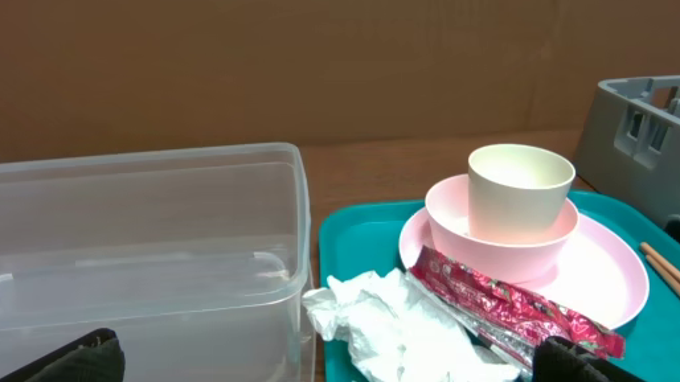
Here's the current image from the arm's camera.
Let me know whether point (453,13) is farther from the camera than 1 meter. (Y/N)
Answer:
N
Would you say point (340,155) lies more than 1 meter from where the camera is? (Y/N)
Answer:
N
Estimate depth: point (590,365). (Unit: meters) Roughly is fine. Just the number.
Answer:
0.08
